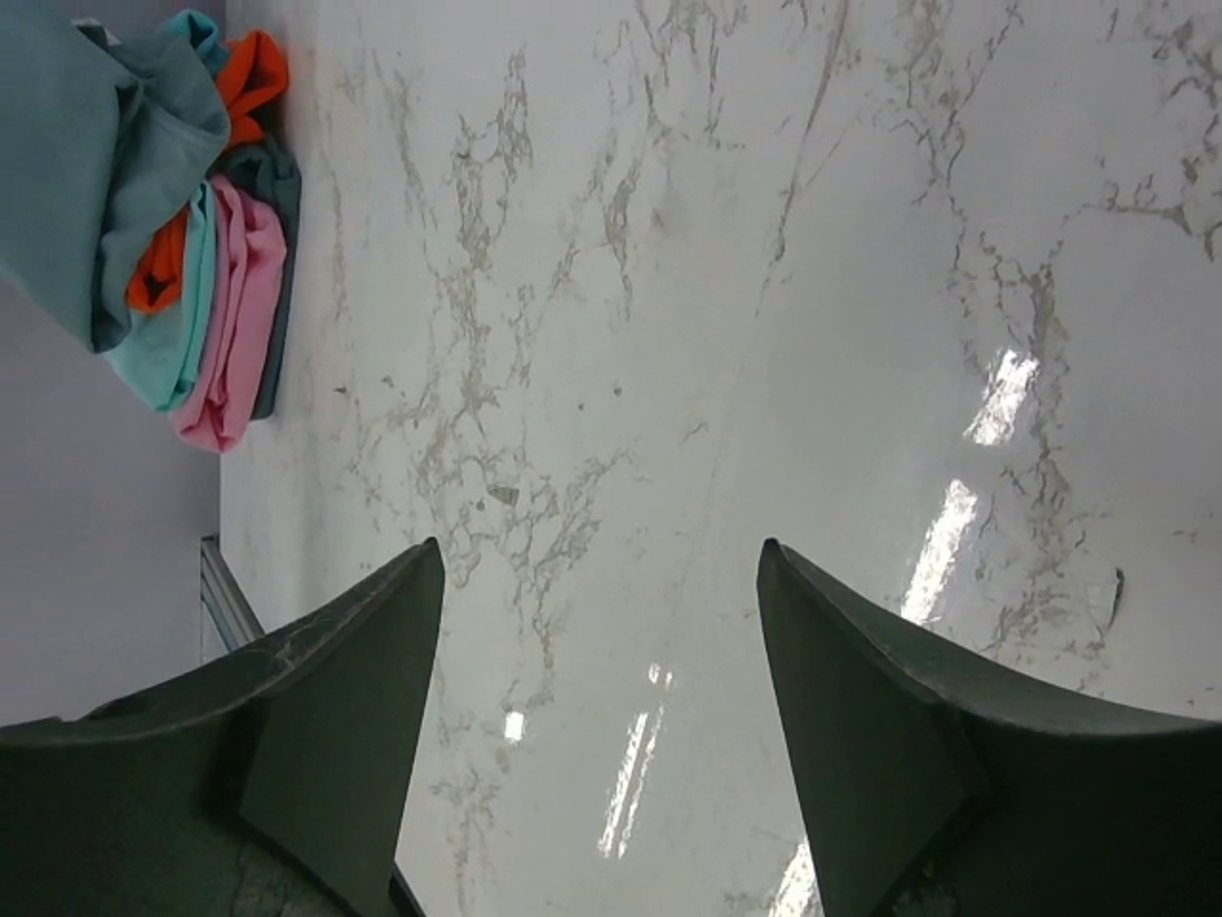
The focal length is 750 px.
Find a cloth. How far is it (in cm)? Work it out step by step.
Location: (117, 128)
Edges: (114, 46), (114, 346)
Span in the image = 346 - 46 = 300 px
True span ≈ 18.8 cm
Distance from the camera = focal length × true span / span in the image = 750 × 18.8 / 300 = 47.0 cm
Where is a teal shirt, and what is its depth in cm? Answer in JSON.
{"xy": [159, 358], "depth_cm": 51.5}
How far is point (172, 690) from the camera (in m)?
0.080
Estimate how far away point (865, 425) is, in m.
0.203
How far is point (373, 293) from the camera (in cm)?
42.9
